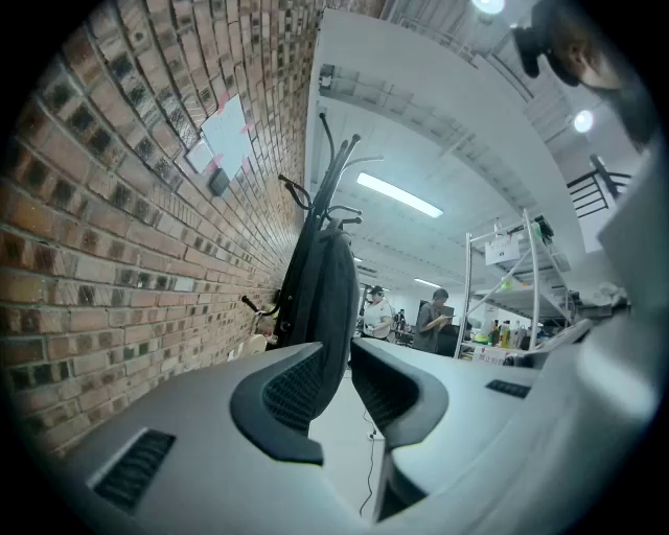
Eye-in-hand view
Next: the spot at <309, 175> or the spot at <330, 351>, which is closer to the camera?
the spot at <330, 351>
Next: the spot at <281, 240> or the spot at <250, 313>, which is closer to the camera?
the spot at <250, 313>
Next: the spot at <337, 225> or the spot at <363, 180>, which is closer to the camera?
the spot at <337, 225>
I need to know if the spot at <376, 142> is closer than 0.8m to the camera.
no
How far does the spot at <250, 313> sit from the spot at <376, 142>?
2.24m
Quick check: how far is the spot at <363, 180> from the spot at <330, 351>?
1.71m
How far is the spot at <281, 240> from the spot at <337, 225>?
1.55m
